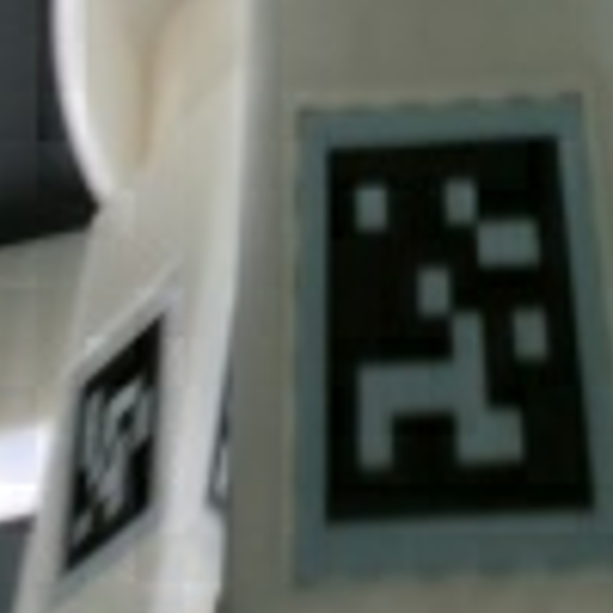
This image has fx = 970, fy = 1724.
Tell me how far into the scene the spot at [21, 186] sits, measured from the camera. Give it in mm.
I'd estimate 232 mm.
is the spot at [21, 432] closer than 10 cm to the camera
no
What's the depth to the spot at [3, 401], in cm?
22.8 cm from the camera.
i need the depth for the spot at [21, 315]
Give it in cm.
23.6 cm from the camera.
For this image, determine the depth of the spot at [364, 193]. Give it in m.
About 0.075 m from the camera.
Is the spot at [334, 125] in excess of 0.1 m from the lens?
no
